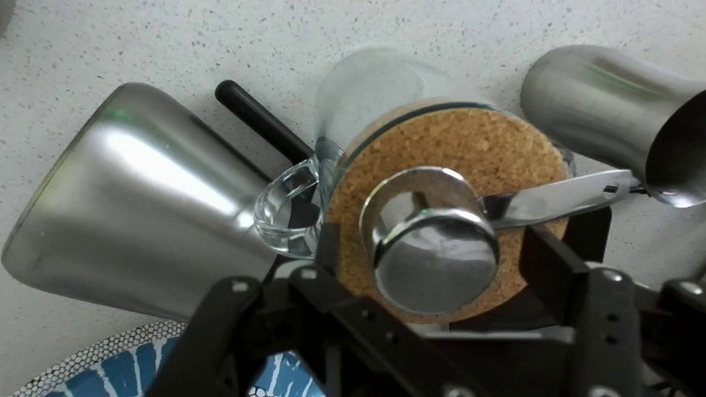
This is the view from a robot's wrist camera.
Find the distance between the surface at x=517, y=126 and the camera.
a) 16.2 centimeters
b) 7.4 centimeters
a
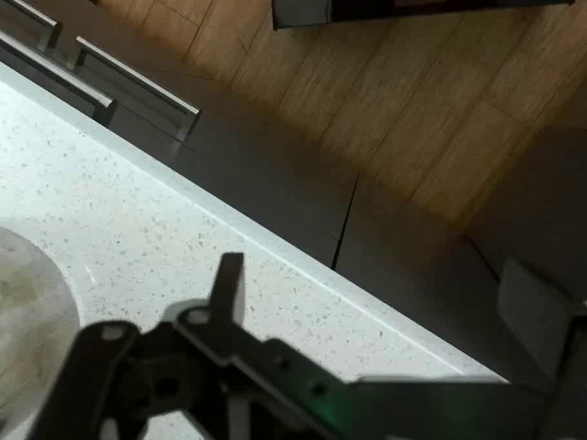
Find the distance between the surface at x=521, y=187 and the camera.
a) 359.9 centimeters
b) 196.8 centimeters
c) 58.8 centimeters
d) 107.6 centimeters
d
